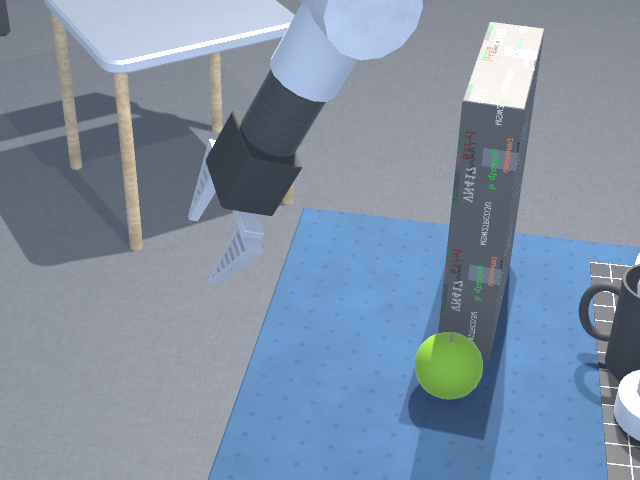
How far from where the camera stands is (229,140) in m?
0.761

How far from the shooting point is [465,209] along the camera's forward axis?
1089 millimetres

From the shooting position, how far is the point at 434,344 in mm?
1118

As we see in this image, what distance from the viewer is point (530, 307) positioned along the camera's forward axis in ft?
4.147

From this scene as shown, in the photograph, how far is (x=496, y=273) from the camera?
112.2cm

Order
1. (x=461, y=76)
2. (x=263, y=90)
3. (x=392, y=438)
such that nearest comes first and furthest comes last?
(x=263, y=90), (x=392, y=438), (x=461, y=76)

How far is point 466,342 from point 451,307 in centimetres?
5.3

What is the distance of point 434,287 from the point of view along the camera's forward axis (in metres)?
1.290

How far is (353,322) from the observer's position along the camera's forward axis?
123.7 cm

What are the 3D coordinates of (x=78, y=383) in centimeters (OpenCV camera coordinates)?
(-45.6, 27.1, 213.0)

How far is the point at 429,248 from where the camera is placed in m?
1.352

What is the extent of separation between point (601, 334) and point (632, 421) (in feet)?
0.397

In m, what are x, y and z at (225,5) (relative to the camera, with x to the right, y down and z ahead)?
(-0.204, -0.505, 2.432)

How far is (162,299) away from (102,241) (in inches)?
10.04

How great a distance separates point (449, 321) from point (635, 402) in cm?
20.2

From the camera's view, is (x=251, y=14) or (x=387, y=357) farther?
(x=251, y=14)

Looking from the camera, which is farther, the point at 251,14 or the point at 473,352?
the point at 251,14
